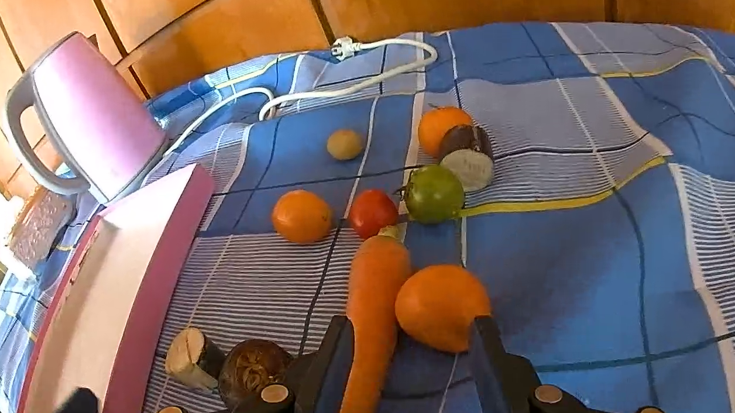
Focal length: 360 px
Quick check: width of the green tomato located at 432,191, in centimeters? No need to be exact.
Probably around 3 centimeters.

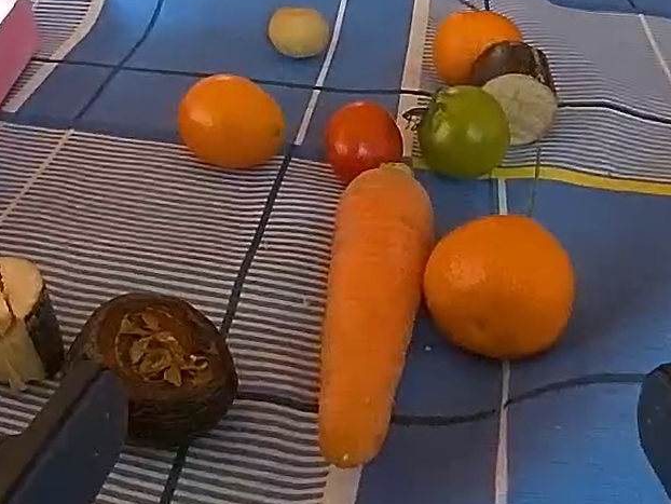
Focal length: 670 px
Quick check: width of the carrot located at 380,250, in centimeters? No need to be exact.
Probably around 2 centimeters.

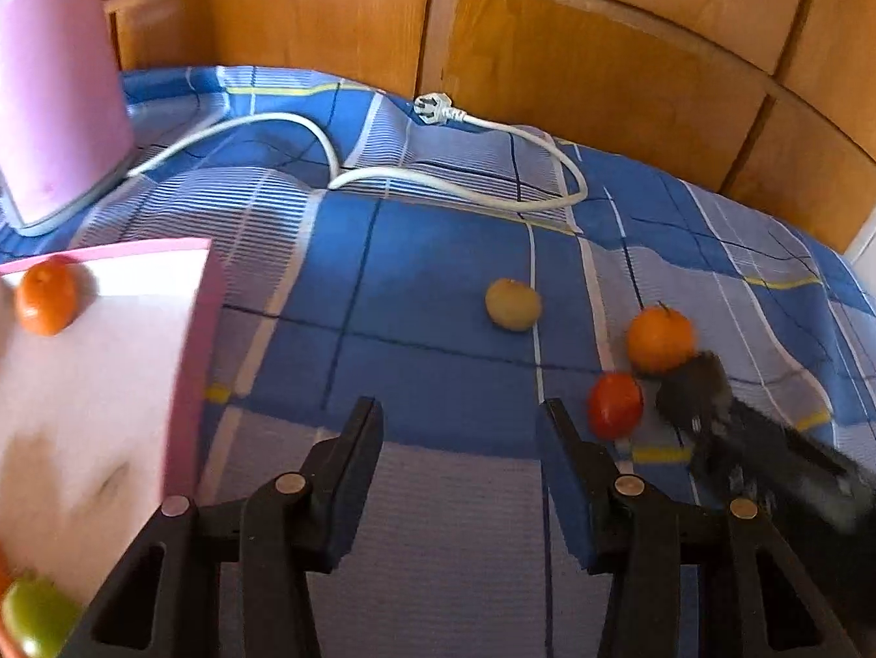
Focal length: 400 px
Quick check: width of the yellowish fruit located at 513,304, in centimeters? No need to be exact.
Probably around 3 centimeters.

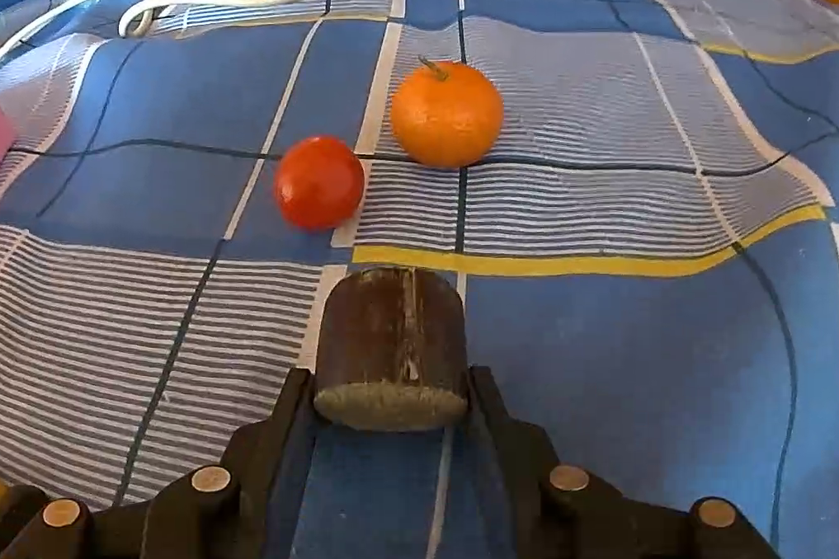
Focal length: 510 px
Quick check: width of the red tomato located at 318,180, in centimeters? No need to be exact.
Probably around 3 centimeters.

